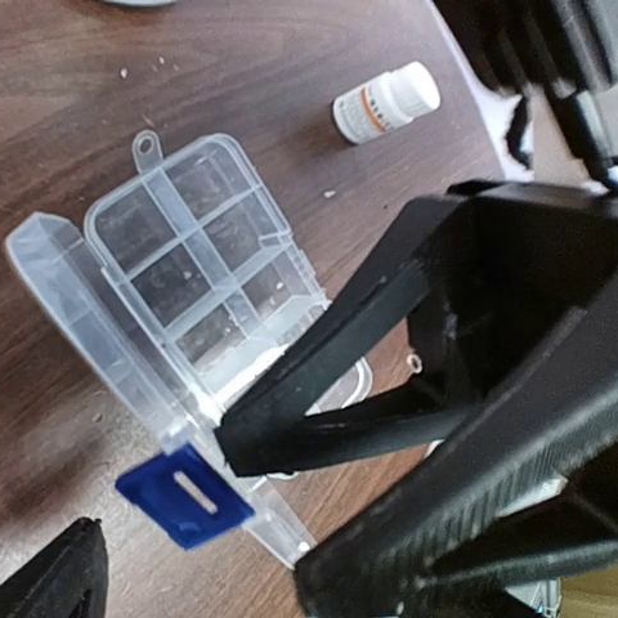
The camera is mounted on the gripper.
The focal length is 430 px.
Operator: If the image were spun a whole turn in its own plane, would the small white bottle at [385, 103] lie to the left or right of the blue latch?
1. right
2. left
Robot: 1. right
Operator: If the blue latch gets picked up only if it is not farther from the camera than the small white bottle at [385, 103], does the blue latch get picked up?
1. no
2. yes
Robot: 2. yes
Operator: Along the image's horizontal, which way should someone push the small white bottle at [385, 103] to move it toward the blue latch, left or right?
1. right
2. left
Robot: 2. left
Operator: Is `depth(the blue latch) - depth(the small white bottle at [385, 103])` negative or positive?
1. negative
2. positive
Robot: 1. negative
